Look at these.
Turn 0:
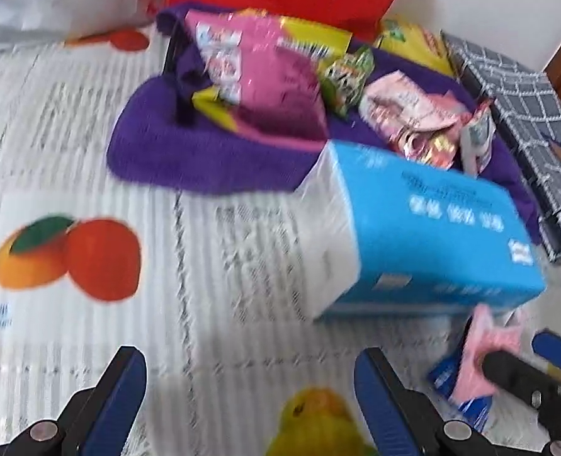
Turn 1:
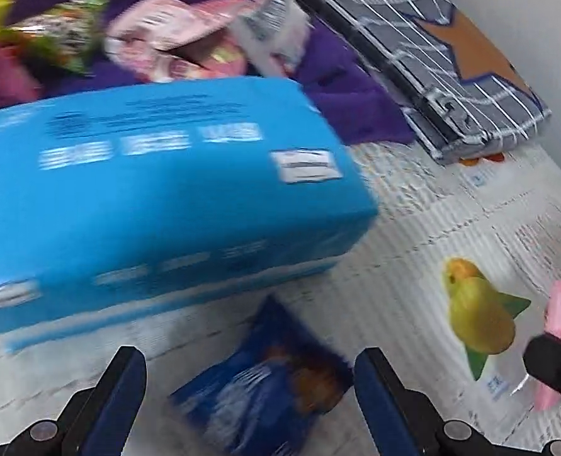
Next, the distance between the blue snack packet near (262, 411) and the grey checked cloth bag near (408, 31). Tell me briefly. ~0.406 m
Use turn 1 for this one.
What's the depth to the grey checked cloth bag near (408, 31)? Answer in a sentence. It's 0.376 m away.
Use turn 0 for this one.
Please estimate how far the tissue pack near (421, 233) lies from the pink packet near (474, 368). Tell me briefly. Roughly 0.081 m.
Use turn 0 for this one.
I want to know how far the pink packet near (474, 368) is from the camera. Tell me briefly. Somewhere near 0.184 m.
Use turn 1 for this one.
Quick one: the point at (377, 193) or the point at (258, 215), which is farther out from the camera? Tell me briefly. Probably the point at (377, 193).
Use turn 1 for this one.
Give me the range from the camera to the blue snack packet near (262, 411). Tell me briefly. Roughly 0.130 m.
